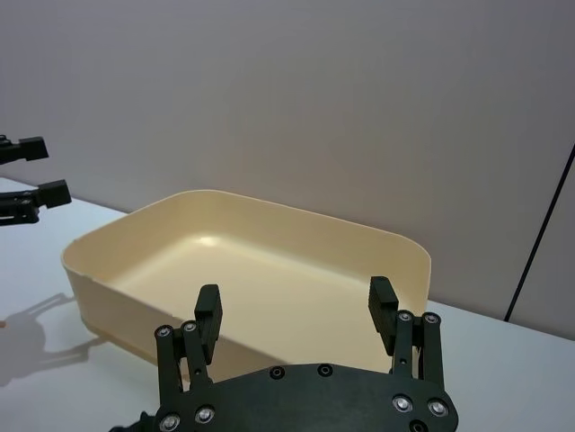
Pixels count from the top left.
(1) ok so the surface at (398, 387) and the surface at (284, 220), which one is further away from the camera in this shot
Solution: I'd go with the surface at (284, 220).
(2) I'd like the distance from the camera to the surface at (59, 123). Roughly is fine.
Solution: Its depth is about 618 mm.
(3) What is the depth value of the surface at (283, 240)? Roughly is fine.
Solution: It's roughly 507 mm from the lens.
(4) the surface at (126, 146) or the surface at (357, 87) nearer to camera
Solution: That would be the surface at (357, 87).
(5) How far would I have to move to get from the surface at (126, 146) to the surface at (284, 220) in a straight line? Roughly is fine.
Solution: Approximately 300 mm.
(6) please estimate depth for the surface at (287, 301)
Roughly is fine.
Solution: Roughly 440 mm.
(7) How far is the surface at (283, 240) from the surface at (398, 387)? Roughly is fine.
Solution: About 402 mm, straight-line.
